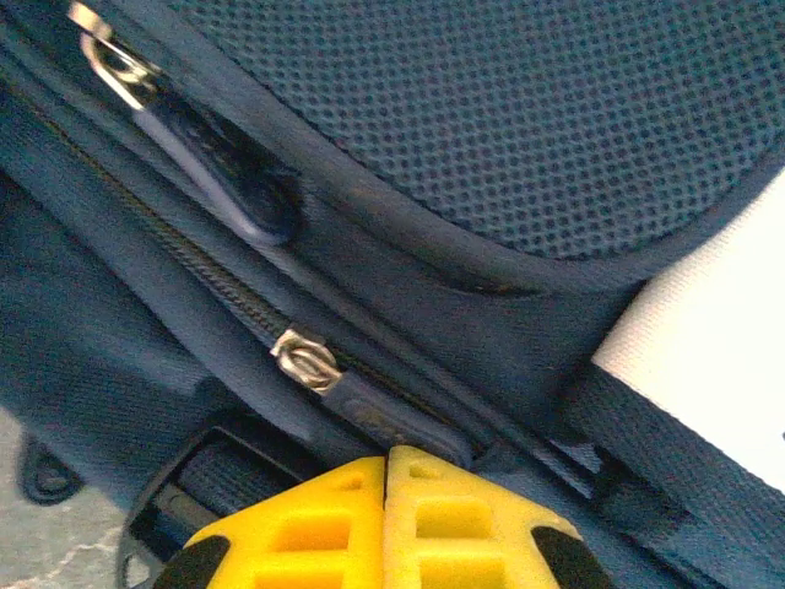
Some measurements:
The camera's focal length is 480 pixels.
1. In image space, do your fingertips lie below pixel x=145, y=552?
No.
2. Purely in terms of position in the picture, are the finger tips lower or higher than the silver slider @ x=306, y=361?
Lower.
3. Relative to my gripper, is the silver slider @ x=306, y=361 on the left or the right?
Left.
